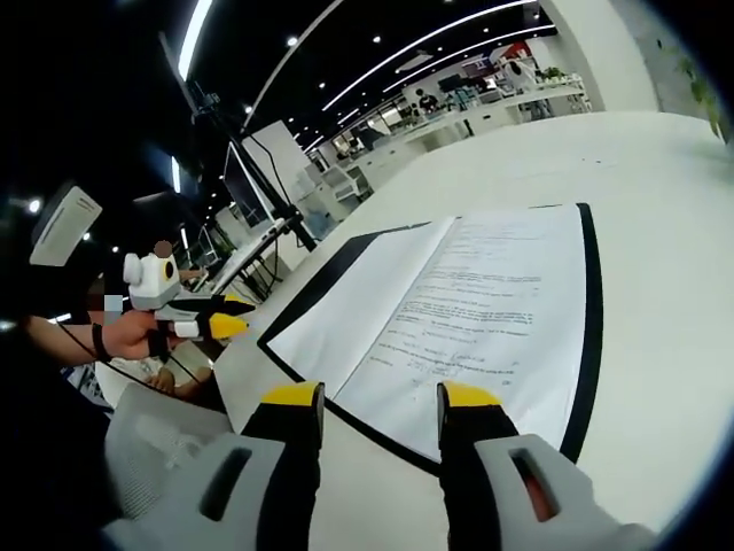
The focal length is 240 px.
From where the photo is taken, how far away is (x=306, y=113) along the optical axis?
4361 mm

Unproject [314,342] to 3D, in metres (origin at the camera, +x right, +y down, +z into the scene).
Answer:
(-0.079, 0.080, 0.302)

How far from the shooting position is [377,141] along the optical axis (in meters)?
3.952

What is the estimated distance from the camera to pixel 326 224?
3925mm

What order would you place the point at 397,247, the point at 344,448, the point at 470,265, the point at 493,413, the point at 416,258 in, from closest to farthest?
the point at 493,413 → the point at 344,448 → the point at 470,265 → the point at 416,258 → the point at 397,247

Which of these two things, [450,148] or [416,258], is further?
[450,148]

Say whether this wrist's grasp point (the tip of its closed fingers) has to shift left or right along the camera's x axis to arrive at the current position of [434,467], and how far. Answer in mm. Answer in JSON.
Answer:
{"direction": "right", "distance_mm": 34}

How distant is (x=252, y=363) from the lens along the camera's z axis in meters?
0.360

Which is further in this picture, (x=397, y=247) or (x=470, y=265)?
(x=397, y=247)

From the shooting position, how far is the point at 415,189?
0.615 metres

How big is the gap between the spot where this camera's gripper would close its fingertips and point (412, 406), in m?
0.049

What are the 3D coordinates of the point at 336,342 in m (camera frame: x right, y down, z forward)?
(-0.046, 0.073, 0.276)

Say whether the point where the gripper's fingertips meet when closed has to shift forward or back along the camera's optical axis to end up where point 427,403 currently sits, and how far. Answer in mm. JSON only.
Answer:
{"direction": "forward", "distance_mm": 29}

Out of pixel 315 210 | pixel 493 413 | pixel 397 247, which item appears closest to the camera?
pixel 493 413

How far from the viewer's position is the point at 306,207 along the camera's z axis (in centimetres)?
402.5

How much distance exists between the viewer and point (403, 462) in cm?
13.4

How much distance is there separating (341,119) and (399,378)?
5.989 meters

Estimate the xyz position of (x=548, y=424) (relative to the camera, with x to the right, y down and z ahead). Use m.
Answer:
(0.098, 0.082, 0.093)

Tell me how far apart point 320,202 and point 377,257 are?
3.738m

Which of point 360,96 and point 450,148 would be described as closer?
point 450,148

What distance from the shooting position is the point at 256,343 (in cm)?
41.2

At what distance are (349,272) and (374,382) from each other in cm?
24.6

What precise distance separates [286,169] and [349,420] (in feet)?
15.243

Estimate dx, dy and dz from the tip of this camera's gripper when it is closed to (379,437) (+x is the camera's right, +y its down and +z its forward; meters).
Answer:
(-0.002, 0.060, 0.034)

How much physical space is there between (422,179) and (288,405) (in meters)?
0.699

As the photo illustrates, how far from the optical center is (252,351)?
1.296 feet

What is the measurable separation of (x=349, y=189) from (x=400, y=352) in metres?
3.308
